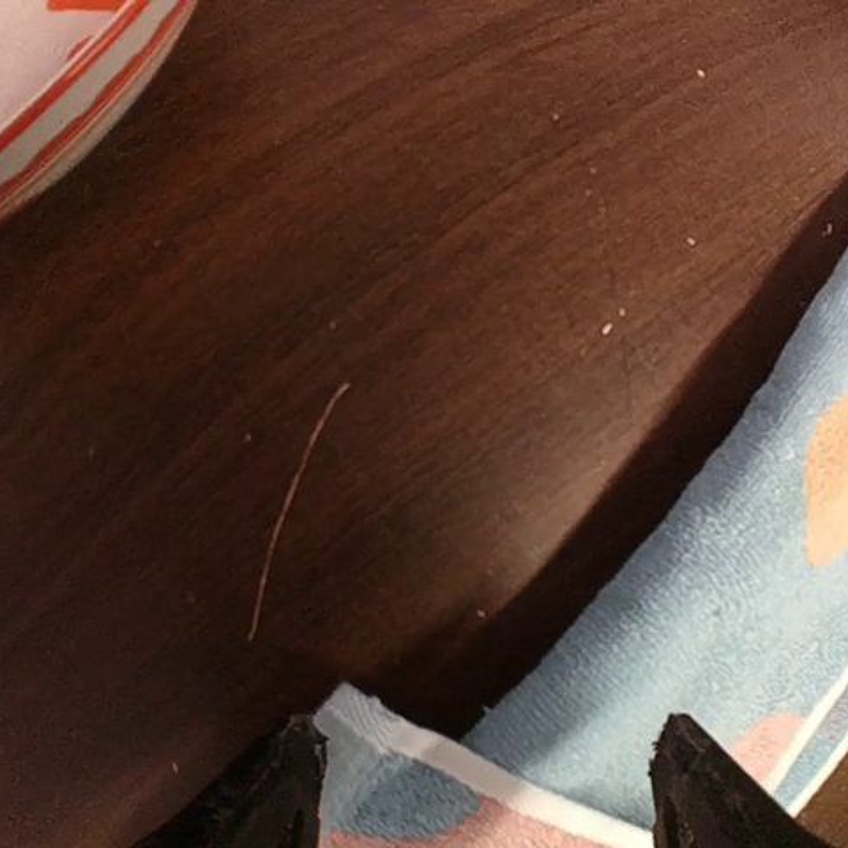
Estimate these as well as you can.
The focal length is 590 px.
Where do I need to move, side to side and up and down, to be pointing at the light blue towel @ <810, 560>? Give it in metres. 0.077 m to the right, then 0.010 m up
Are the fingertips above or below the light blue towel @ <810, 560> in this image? Below
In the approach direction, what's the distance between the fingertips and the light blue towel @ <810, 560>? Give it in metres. Around 0.040 m
